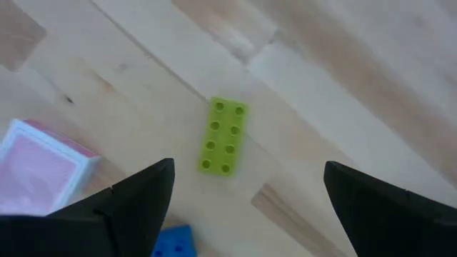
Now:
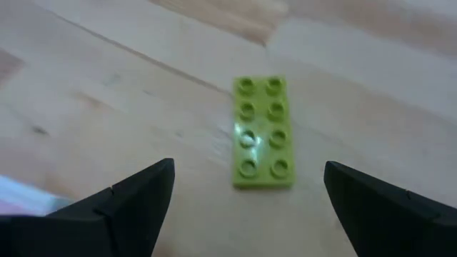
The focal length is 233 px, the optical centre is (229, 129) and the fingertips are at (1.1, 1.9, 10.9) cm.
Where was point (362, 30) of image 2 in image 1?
[325, 72]
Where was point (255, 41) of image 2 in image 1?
[240, 62]
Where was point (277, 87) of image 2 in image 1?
[240, 114]
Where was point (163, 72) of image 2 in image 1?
[162, 73]
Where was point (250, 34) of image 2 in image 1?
[238, 53]
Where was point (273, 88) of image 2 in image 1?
[236, 115]
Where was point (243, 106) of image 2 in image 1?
[213, 123]
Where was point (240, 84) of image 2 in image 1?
[215, 106]
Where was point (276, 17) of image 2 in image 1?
[265, 39]
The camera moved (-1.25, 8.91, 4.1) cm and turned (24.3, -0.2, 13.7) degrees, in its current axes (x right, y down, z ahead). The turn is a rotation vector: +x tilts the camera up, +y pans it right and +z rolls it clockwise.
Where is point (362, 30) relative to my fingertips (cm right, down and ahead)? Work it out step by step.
Match in image 1: (325, 72)
Lens distortion: small
Without the rotation = (325, 72) rotated by (-24.3, 0.2, -13.7) degrees = (319, 151)
Disparity in y = 151 - 30 = 121 px
Pixels from centre = 151 - 129 = 22 px
Depth = (focal length * move down - pixels from centre * move ahead) / disparity = (233 * 8.91 - 22 * 4.1) / 121 = (2076.03 - 90.2) / 121 = 1985.83 / 121 = 16.4 cm
Right of the camera ≈ 9.5 cm
Down from the camera ≈ -7.1 cm
From the fingertips = (right, down, depth) - fingertips = (9.5, -7.1, 16.4) - (1.1, 1.9, 10.9) = (8.4, -9.0, 5.5) cm
Would the fingertips close on that exact spot? no
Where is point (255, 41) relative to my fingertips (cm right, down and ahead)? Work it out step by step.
Match in image 1: (240, 62)
Lens distortion: small
Without the rotation = (240, 62) rotated by (-24.3, 0.2, -13.7) degrees = (236, 161)
Disparity in y = 161 - 41 = 120 px
Pixels from centre = 161 - 129 = 32 px
Depth = (focal length * move down - pixels from centre * move ahead) / disparity = (233 * 8.91 - 32 * 4.1) / 120 = (2076.03 - 131.2) / 120 = 1944.83 / 120 = 16.2 cm
Right of the camera = (x - centre x) * depth / focal length = (255 - 229) * 16.2 / 233 = 1.8 cm
Down from the camera = (y - centre y) * depth / focal length = (41 - 129) * 16.2 / 233 = -6.1 cm
From the fingertips = (right, down, depth) - fingertips = (1.8, -6.1, 16.2) - (1.1, 1.9, 10.9) = (0.7, -8.0, 5.3) cm
Would the fingertips close on that exact spot? no
